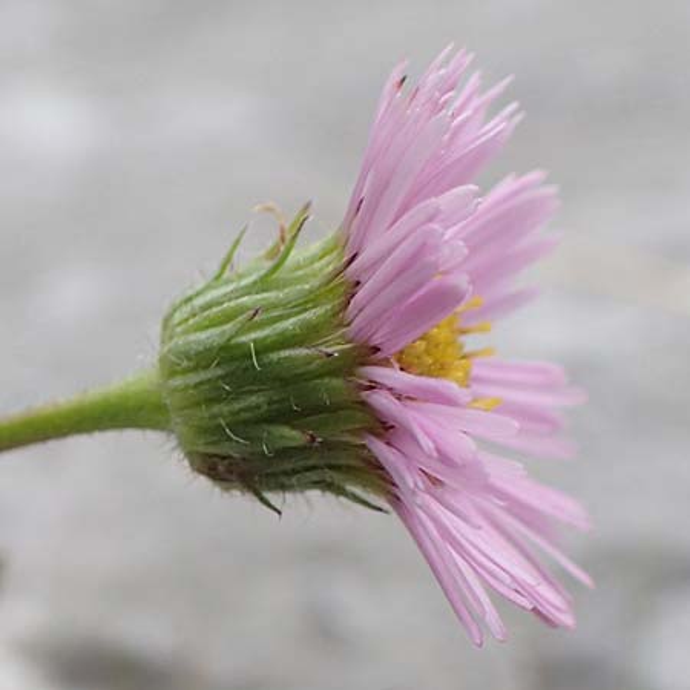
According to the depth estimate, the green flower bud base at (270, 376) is 0.095 meters from the camera.
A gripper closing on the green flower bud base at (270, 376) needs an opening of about 0.011 meters.
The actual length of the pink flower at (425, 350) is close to 0.025 meters.
